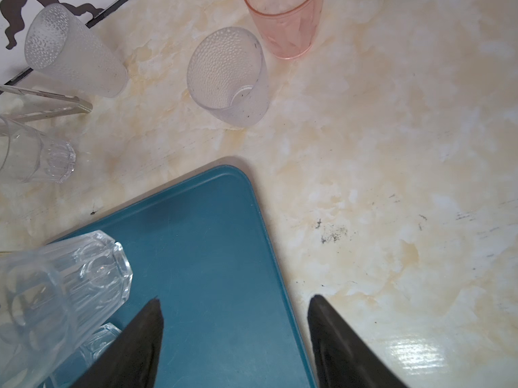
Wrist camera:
Operator: How far away along the pointing direction is the frosted tumbler seen at <67, 53> from the gripper fingertips, in centimetres?
Robot: 22.5cm
Operator: How far must the fingertips go to be at the teal tray seen at <193, 236>, in centimetres?
Robot: 19.2cm
Operator: If I want the fingers aimed exactly at the frosted tumbler seen at <67, 53>, how do I shift them without going forward, in centimetres?
Robot: 19.2cm to the left and 9.5cm up
